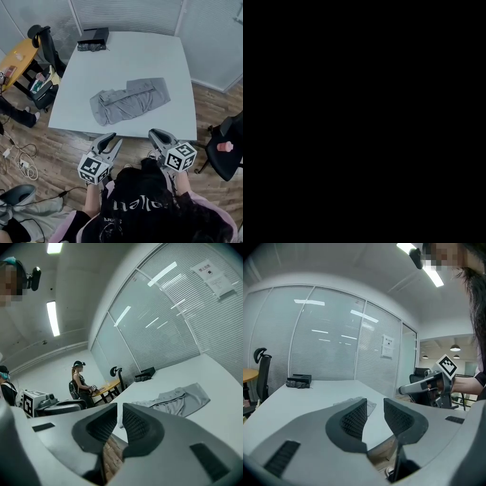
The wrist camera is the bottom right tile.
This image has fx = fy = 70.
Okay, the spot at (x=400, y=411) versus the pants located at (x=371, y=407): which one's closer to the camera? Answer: The spot at (x=400, y=411).
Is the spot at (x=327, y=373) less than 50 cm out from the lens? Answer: No.
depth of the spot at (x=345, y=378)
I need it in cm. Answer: Around 118.2 cm.
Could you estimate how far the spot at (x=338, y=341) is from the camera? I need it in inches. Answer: Around 42.9 in.
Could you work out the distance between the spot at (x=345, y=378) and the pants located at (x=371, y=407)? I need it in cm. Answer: Around 81.0 cm.
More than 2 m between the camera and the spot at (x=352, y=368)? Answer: No.
